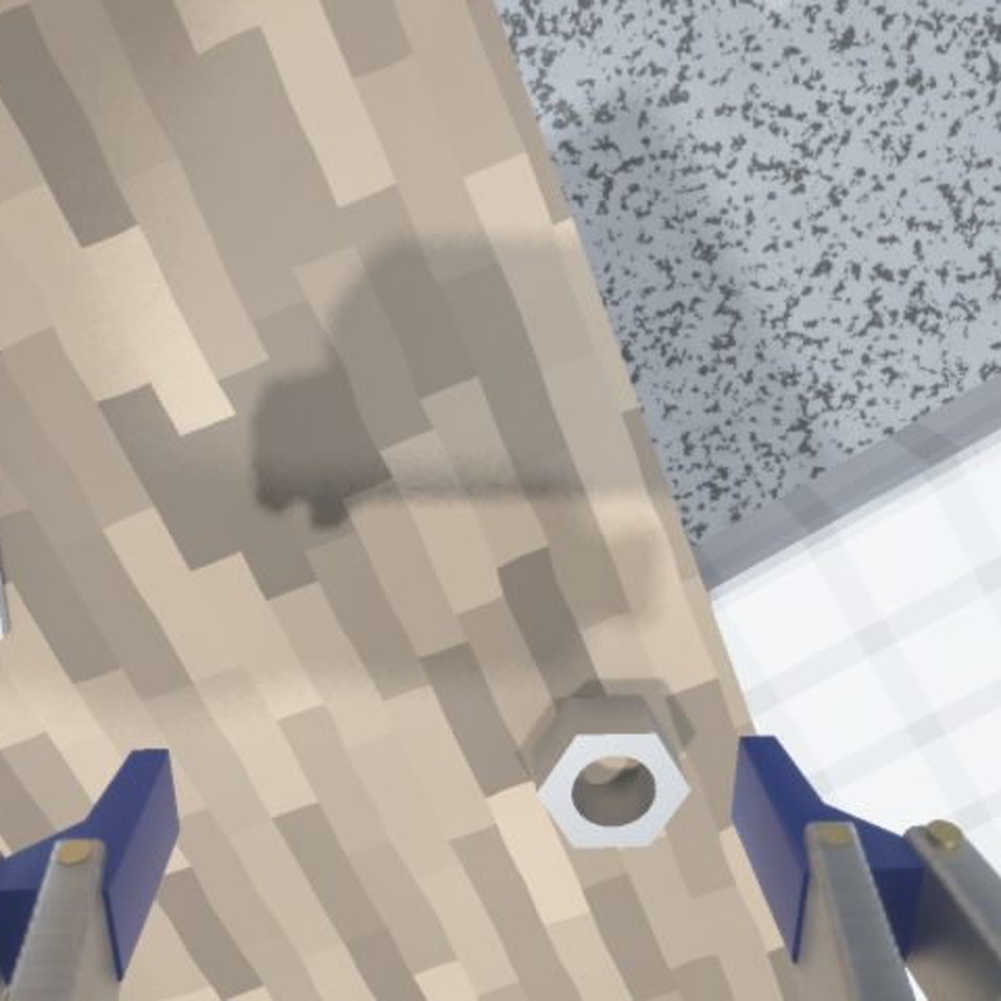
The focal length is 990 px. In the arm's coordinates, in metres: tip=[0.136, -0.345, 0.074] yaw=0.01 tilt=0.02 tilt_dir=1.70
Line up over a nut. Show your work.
Nut: at (618, 801)
Going straight down, the gripper lands at: (453, 587)
Error right in the image ≈ 0.040 m
Error up in the image ≈ -0.056 m
Image right, in the arm's axes = (cos(yaw), sin(yaw)) = (cos(0.01), sin(0.01)) = (1.000, 0.010)
Image up, in the arm's axes = (-sin(yaw), cos(yaw)) = (-0.010, 1.000)
Move = error right * image right + error up * image up = 0.040 * (1.000, 0.010) + (-0.056) * (-0.010, 1.000) = (0.041, -0.056) m
Target = tip + move = (0.136, -0.345) + (0.041, -0.056) = (0.177, -0.401) m
Distance to move = sqrt(0.041^2 + (-0.056)^2) = 0.069 m
Already lined up (within 0.02 m)? 0.069 >= 0.02, so no
